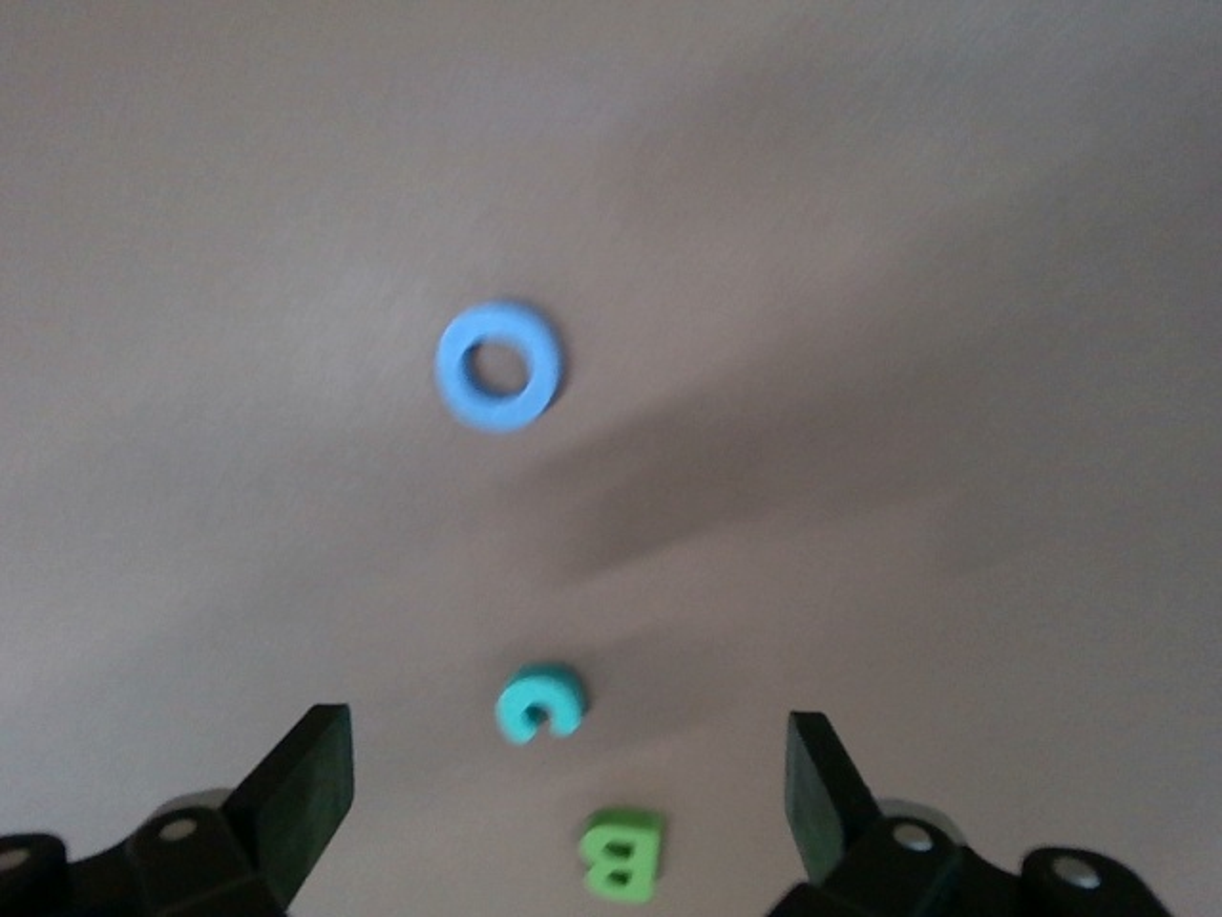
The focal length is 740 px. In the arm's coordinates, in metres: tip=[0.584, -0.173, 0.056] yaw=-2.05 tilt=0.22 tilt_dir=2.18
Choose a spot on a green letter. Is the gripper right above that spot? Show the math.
Green letter: pixel (621, 841)
Spot straight below the gripper: (603, 618)
Gap right in the picture ≈ 0.005 m
Gap up in the picture ≈ -0.079 m
Picture right, in the arm's axes = (cos(yaw), sin(yaw)) = (cos(-2.05), sin(-2.05)) = (-0.461, -0.887)
Picture up, in the arm's axes = (-sin(yaw), cos(yaw)) = (0.887, -0.461)
Move = gap right × picture right + gap up × picture up = 0.005 × (-0.461, -0.887) + (-0.079) × (0.887, -0.461) = (-0.072, 0.032) m
Target = tip + move = (0.584, -0.173) + (-0.072, 0.032) = (0.512, -0.141) m
Length of the move = √((-0.072)² + 0.032²) = 0.079 m
Lined up (within 0.02 m)? 0.079 ≥ 0.02, so no
